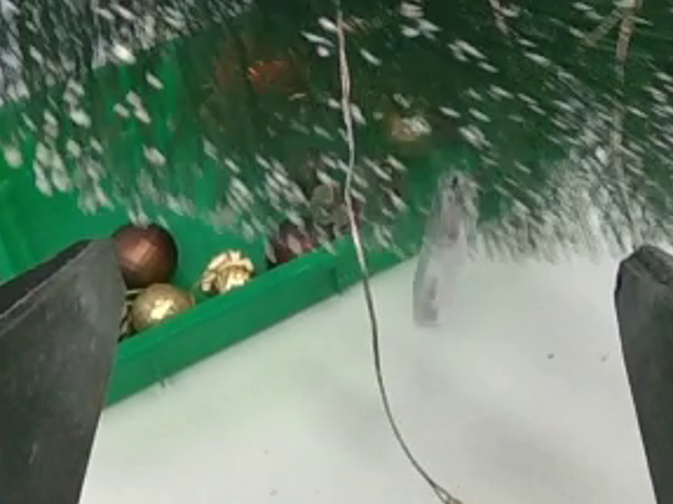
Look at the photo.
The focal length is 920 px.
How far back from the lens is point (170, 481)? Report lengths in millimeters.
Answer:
~544 mm
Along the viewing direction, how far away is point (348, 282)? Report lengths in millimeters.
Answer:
~604 mm
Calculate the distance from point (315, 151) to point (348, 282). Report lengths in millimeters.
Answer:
~427 mm
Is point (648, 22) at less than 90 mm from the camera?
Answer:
no
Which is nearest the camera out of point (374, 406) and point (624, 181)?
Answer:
point (624, 181)
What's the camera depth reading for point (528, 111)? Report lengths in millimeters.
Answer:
~179 mm
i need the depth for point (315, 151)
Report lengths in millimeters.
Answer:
~179 mm
